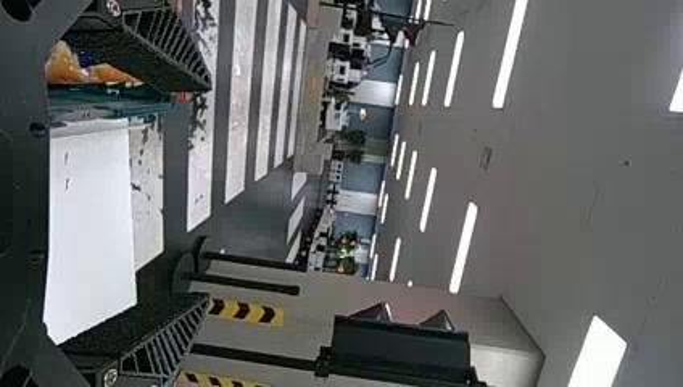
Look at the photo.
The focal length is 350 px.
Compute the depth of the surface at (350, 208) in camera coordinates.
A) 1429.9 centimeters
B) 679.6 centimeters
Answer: A
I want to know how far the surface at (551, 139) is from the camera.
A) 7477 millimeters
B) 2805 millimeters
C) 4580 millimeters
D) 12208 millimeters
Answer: B
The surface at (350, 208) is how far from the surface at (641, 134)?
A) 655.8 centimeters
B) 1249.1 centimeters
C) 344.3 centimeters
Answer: B
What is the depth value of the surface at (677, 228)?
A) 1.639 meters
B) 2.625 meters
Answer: A
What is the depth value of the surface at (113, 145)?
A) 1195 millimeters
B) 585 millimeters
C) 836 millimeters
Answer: B
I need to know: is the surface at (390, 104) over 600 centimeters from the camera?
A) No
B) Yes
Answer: B
